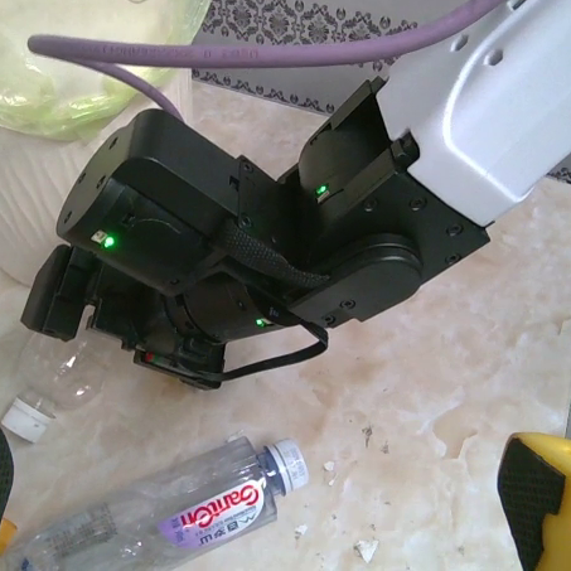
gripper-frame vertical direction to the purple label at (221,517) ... down
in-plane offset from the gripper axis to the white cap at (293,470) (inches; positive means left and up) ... -1, -7
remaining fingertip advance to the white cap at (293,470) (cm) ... 16
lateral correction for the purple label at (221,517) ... left
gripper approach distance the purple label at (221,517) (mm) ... 127
